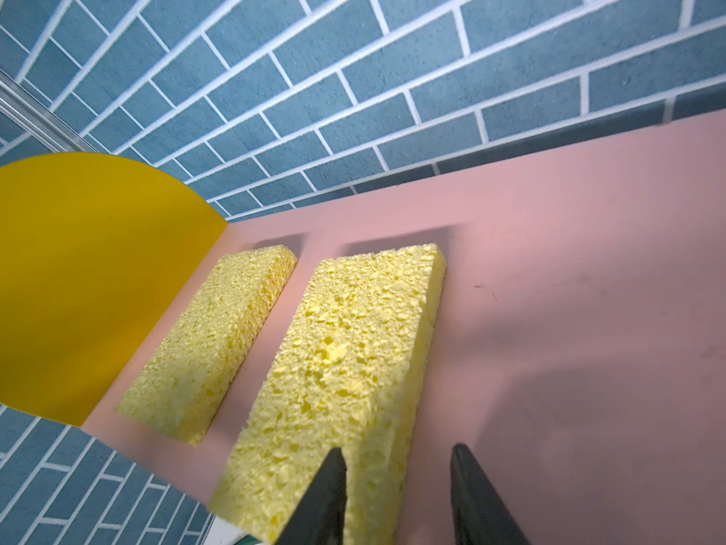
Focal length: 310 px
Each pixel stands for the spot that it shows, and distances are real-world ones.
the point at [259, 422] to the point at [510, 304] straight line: 11.4 centimetres
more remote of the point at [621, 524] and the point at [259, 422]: The point at [259, 422]
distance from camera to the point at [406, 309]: 12.7 centimetres
